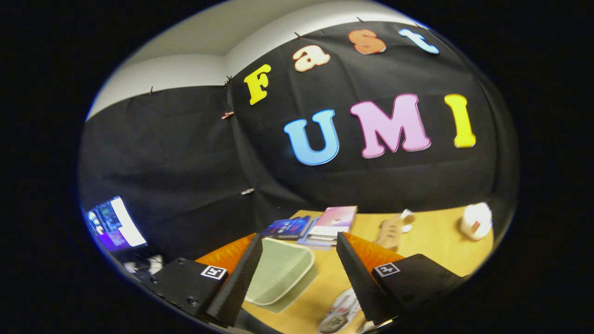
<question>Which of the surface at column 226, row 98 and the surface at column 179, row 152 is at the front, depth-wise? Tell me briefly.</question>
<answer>the surface at column 179, row 152</answer>
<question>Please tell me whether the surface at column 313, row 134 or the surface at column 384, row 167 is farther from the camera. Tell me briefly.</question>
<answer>The surface at column 313, row 134, it's more distant.</answer>
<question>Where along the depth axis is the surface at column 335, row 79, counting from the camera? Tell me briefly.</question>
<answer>I'd estimate 65.9 cm.</answer>
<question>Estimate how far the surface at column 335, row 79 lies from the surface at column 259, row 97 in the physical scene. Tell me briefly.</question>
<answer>Roughly 61.1 cm in a straight line.</answer>
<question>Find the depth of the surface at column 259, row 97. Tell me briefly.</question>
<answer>Maybe 99.5 cm.</answer>
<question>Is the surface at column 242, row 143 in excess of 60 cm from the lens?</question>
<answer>yes</answer>
